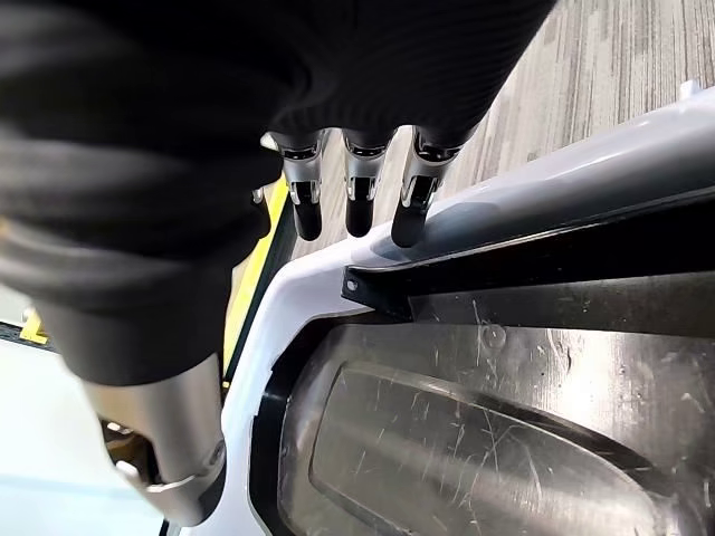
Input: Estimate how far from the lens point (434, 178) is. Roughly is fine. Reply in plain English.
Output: Seen from the camera, point (434, 178) lies at a depth of 12 cm.
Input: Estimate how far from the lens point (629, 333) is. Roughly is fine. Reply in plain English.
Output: Seen from the camera, point (629, 333) lies at a depth of 11 cm.
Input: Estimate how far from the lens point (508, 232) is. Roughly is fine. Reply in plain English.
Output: Seen from the camera, point (508, 232) lies at a depth of 13 cm.
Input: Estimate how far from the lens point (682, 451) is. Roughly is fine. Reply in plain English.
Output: Seen from the camera, point (682, 451) lies at a depth of 10 cm.
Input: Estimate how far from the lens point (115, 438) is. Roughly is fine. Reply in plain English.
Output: Seen from the camera, point (115, 438) lies at a depth of 6 cm.
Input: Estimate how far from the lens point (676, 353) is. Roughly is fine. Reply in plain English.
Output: Seen from the camera, point (676, 353) lies at a depth of 10 cm.
